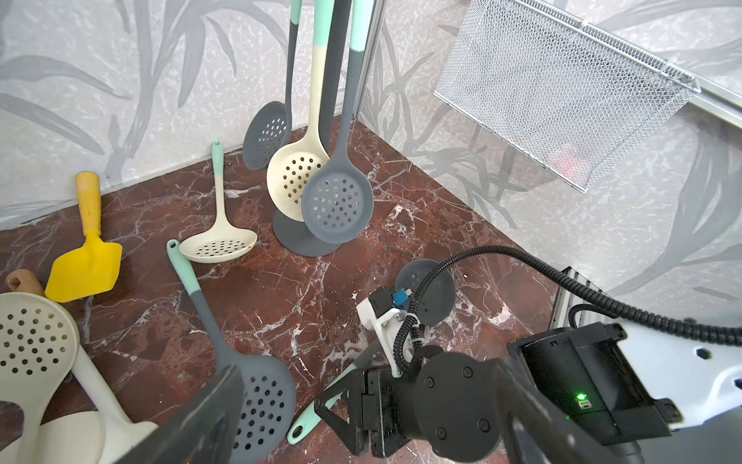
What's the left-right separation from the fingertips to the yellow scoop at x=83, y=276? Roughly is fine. left 37cm
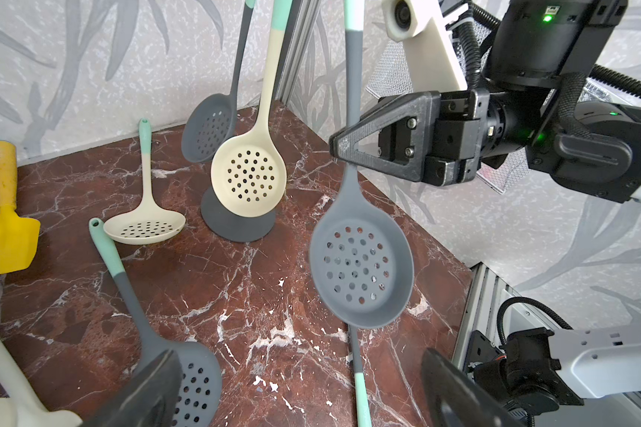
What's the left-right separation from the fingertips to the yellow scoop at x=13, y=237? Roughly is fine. left 36cm
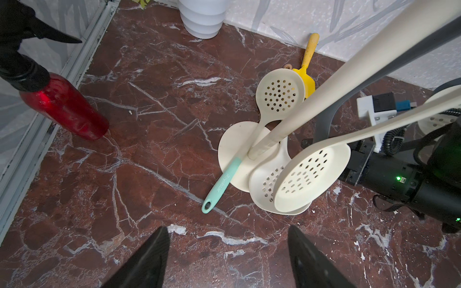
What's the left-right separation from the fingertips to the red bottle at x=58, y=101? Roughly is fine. left 21cm
